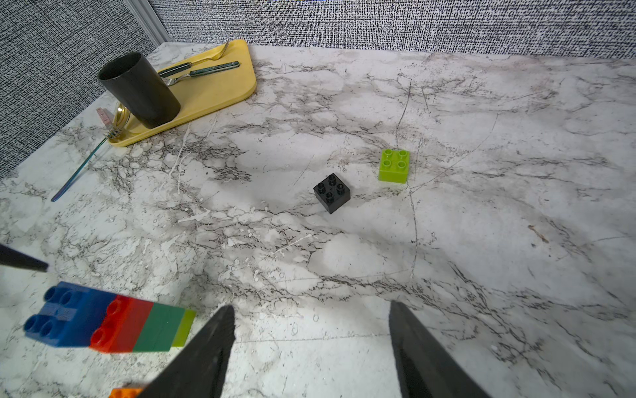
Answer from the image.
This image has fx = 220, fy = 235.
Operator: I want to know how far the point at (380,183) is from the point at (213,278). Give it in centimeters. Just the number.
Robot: 22.6
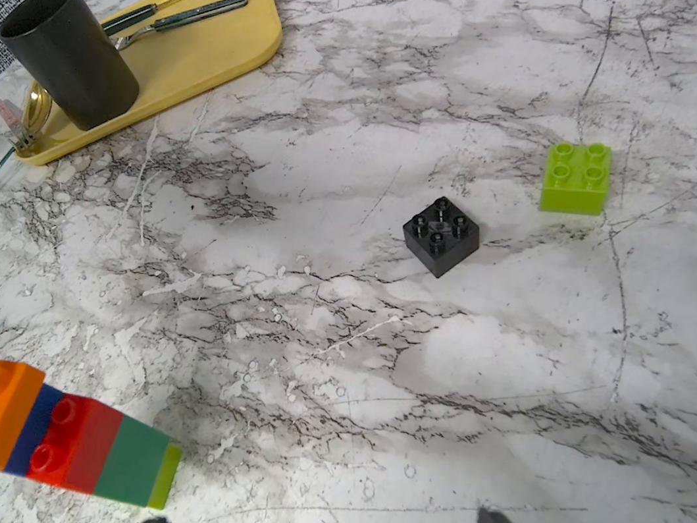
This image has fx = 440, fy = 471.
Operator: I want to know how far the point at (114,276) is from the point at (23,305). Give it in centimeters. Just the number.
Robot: 8.7
